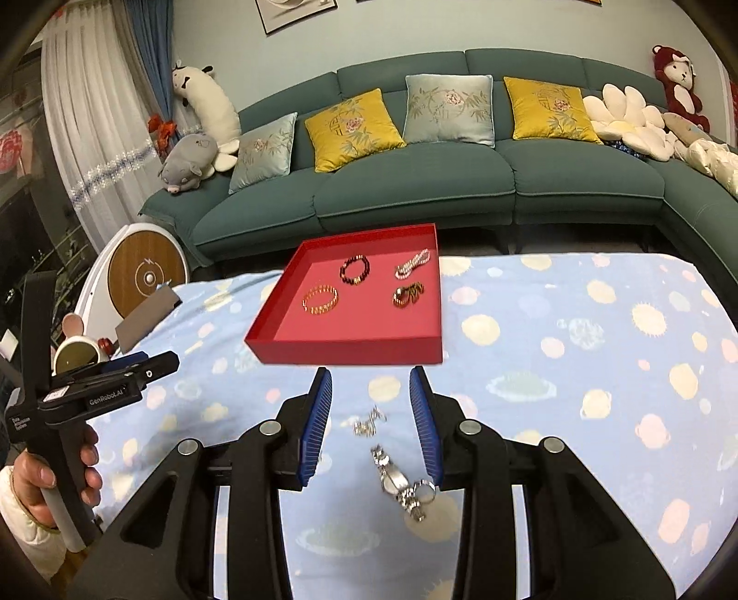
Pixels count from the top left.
Prompt: In a camera coordinate system whose z axis points into the scene, would the silver watch at column 400, row 485 sit at a lower z than the gold watch at column 407, row 293?
Response: Yes.

Prompt: Starting at the camera, which would the arm touch after the shorter straight move, the gold watch at column 407, row 293 or the silver watch at column 400, row 485?
Response: The silver watch.

Prompt: Using screen coordinates where y increases downward, is the dy needed to move a cursor from the gold watch at column 407, row 293 to the silver watch at column 400, row 485 positive or negative?
Response: Positive.

Prompt: Which of the gold watch at column 407, row 293 or the silver watch at column 400, row 485 would a wiper moving upward from the image's bottom border reach sooner?
Response: The silver watch.

